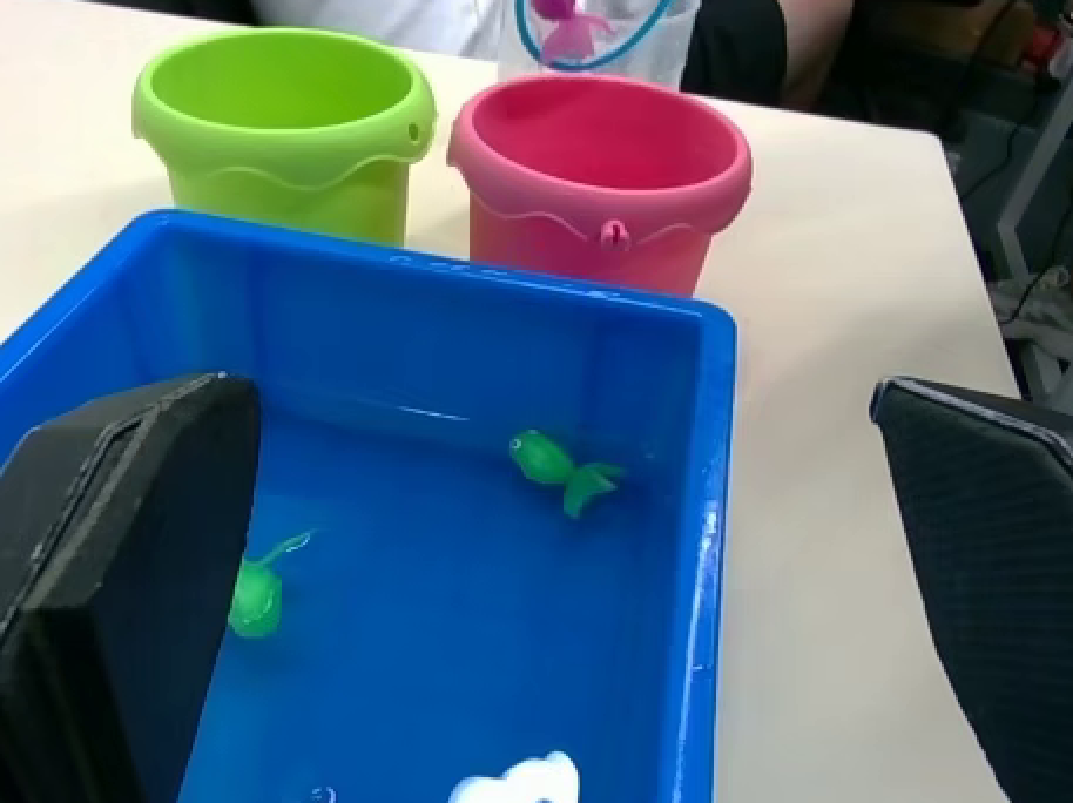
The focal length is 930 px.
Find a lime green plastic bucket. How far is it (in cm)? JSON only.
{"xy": [285, 151], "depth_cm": 32.5}
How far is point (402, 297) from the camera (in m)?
0.305
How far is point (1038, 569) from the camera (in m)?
0.070
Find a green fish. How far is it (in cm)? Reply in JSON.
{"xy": [536, 451], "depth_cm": 30.8}
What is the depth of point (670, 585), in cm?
21.8
